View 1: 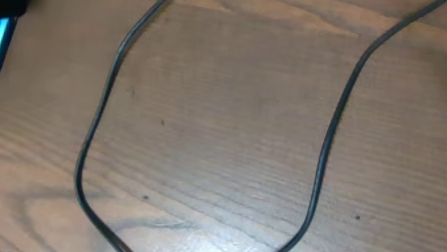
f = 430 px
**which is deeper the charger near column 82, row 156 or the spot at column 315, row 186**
The charger near column 82, row 156.

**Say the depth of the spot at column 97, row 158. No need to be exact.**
About 389 millimeters.

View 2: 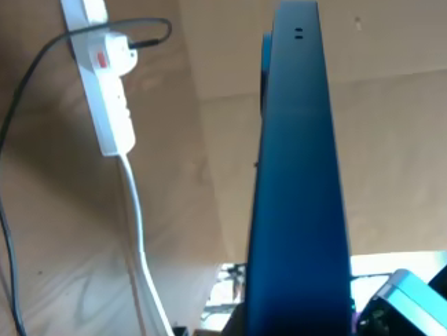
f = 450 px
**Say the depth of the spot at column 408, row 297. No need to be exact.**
About 196 millimeters.

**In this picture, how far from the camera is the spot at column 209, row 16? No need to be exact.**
About 940 millimeters.

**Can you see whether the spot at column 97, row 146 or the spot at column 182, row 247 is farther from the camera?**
The spot at column 182, row 247.

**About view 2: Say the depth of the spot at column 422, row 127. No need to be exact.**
About 874 millimeters.

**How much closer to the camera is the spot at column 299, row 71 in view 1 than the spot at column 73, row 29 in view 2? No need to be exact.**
220 millimeters.

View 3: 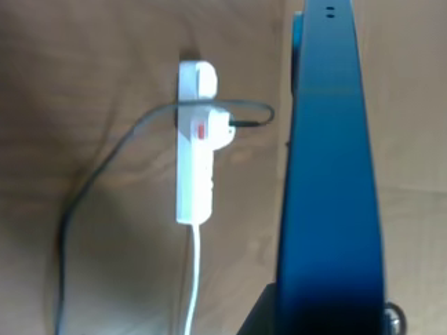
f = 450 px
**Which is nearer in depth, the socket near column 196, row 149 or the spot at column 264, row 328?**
The spot at column 264, row 328.

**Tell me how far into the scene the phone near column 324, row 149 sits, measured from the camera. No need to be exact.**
About 75 millimeters.

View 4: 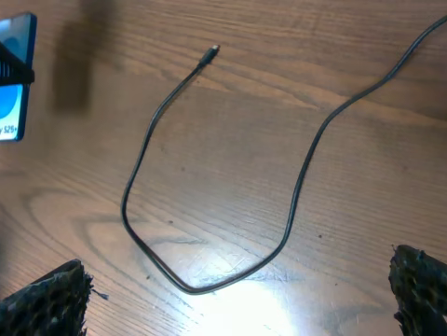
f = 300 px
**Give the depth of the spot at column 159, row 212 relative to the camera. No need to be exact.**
About 377 millimeters.

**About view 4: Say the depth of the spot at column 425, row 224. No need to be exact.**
About 284 millimeters.

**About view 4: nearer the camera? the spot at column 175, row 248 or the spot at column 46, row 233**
The spot at column 175, row 248.

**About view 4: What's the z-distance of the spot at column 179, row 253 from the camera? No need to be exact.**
About 362 millimeters.

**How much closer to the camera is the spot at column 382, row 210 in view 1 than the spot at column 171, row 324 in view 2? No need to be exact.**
437 millimeters.

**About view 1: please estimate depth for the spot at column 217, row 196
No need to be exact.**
About 350 millimeters.

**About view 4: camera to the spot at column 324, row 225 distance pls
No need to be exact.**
About 314 millimeters.

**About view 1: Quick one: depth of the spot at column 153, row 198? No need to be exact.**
About 368 millimeters.

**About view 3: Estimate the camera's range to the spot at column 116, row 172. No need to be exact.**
About 483 millimeters.

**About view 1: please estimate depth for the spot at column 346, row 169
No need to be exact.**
About 321 millimeters.

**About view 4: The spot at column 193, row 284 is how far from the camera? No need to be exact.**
About 352 millimeters.

